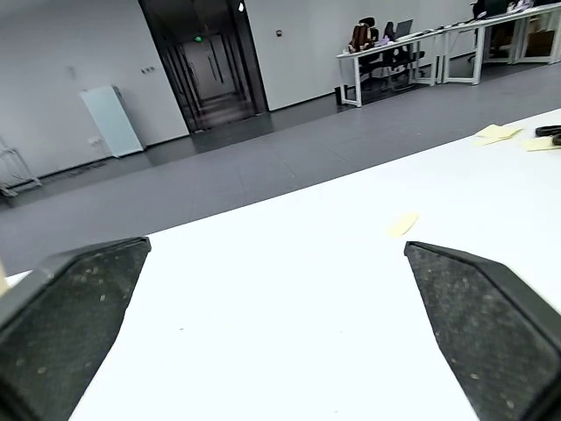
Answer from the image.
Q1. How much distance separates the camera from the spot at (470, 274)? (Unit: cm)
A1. 6.2 cm or so.

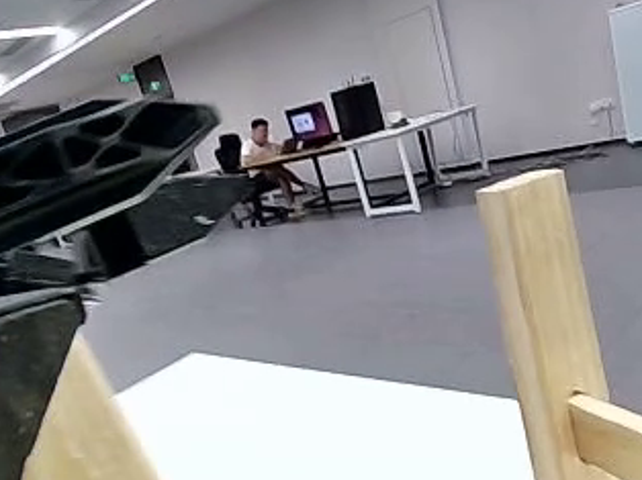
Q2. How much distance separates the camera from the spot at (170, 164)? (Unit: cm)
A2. 17.1 cm or so.

